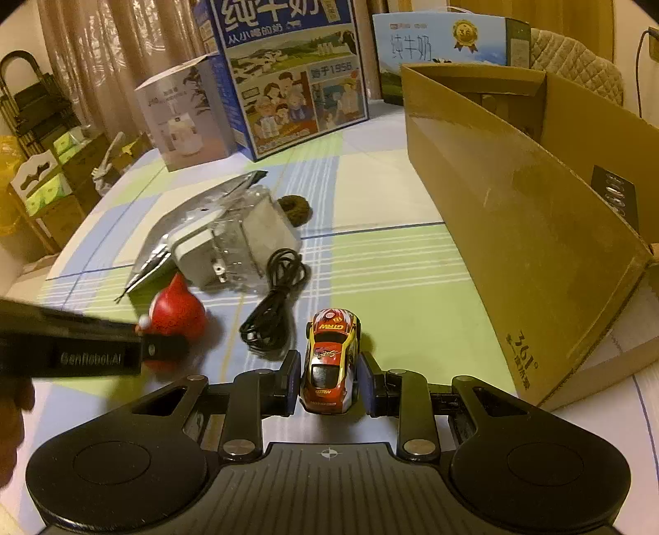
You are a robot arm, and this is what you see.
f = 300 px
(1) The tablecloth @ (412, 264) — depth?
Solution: ~25.1 centimetres
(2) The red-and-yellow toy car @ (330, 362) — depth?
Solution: ~14.3 centimetres
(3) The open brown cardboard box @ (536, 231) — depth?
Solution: ~11.6 centimetres
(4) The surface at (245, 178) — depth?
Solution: ~29.8 centimetres
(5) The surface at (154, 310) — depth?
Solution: ~19.9 centimetres
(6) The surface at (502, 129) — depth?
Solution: ~12.0 centimetres
